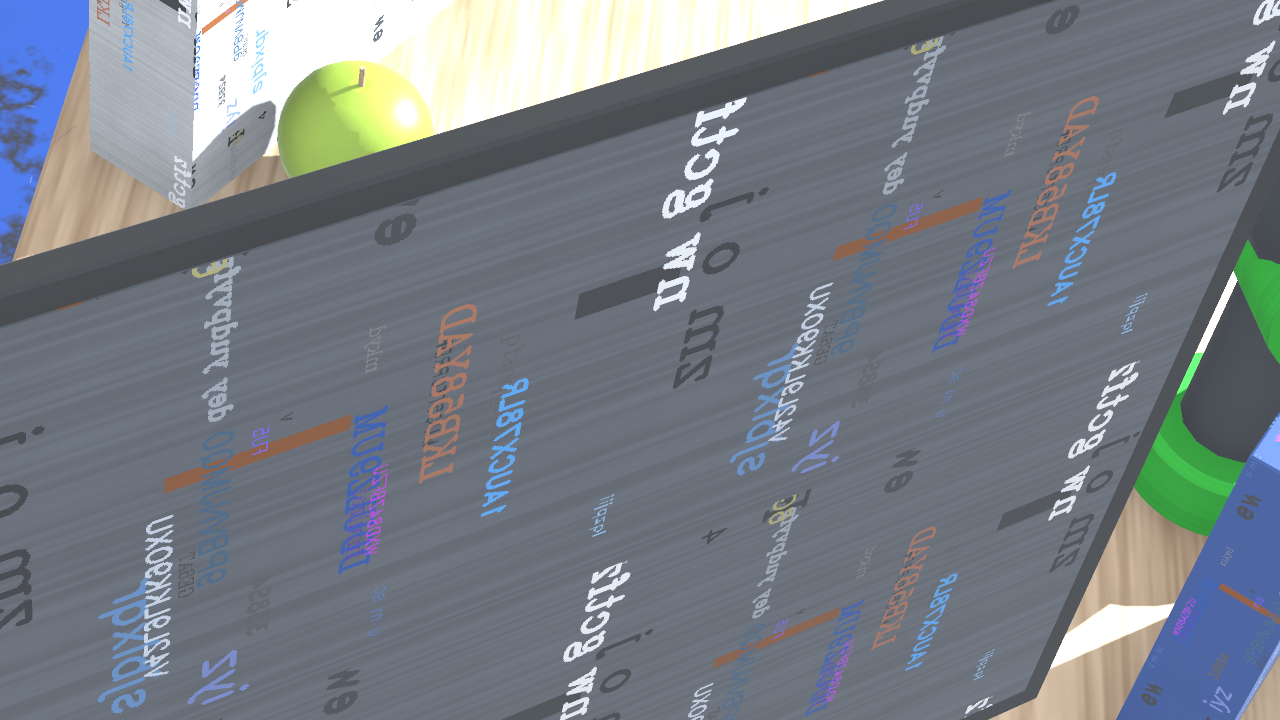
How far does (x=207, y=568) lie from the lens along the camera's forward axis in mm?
614

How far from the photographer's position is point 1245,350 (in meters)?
1.070

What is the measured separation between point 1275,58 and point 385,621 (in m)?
0.273

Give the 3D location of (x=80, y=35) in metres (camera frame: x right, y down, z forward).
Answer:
(-0.458, -0.266, 2.206)

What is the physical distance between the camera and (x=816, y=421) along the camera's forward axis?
715 mm

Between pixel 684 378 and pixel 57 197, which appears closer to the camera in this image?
pixel 684 378

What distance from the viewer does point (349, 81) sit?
1141 millimetres

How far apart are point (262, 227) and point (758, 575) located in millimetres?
266

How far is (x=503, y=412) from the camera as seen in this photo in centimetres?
63.2

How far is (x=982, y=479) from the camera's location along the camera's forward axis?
795 millimetres

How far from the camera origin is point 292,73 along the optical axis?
46.20 inches

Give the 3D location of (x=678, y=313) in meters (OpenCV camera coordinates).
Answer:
(0.009, -0.011, 0.640)

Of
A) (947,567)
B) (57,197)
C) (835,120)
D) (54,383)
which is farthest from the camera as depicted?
(57,197)

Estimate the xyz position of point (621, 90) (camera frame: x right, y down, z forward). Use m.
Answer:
(-0.004, -0.057, 0.573)

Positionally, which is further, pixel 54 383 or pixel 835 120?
pixel 835 120

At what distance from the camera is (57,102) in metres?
2.152

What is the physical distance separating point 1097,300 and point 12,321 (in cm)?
34.0

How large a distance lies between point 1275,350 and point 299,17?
0.431 meters

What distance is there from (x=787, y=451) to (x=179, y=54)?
1.531ft

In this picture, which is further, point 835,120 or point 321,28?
point 321,28

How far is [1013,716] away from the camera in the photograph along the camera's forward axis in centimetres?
105.3

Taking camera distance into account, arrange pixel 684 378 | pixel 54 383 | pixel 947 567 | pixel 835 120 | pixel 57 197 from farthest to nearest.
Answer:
pixel 57 197
pixel 947 567
pixel 684 378
pixel 835 120
pixel 54 383

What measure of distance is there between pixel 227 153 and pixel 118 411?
2.030ft
